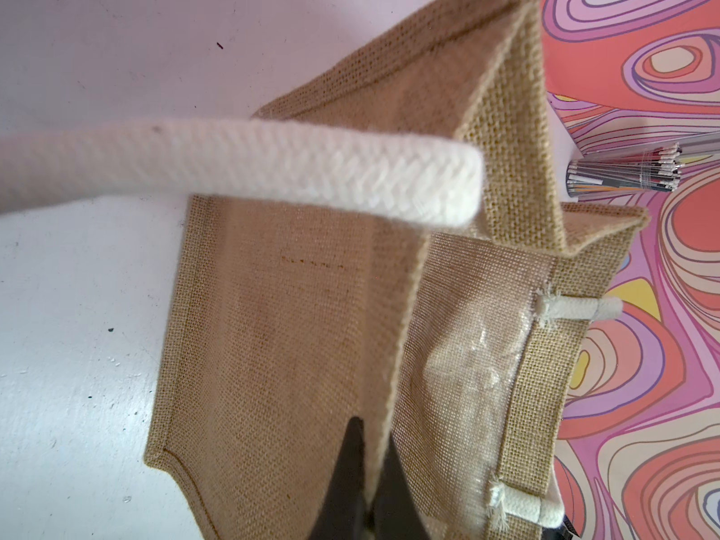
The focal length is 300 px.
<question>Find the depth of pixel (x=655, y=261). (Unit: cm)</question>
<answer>I'd say 66.7 cm.</answer>
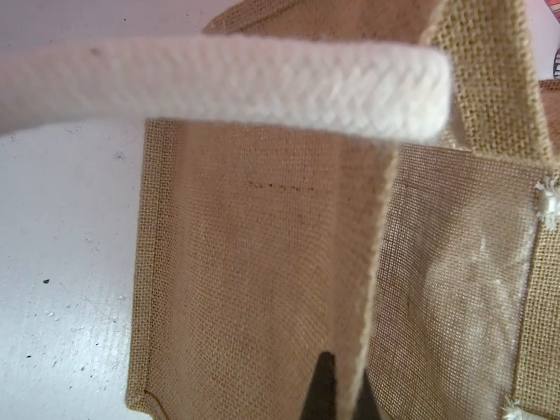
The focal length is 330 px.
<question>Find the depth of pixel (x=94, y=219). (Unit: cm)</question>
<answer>I'd say 24.2 cm.</answer>
